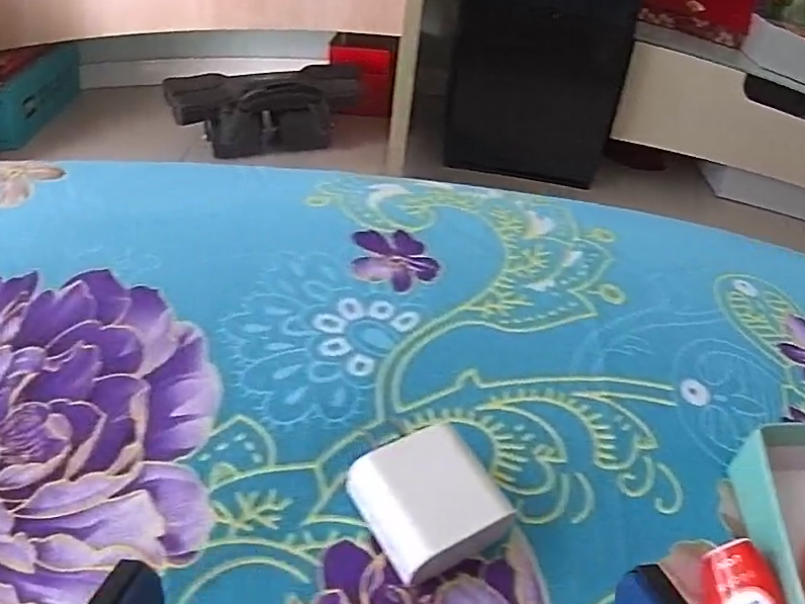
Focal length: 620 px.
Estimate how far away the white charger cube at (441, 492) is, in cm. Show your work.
True size ≈ 4.3 cm
Edges: (373, 535), (482, 467)
Size in the image = √((482 - 373)² + (535 - 467)²) = 128 px
Depth = focal length × true size / size in the image = 620 × 4.3 / 128 = 20.8 cm
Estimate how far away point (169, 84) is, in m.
1.110
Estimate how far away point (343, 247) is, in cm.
30.3
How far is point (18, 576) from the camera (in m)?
0.186
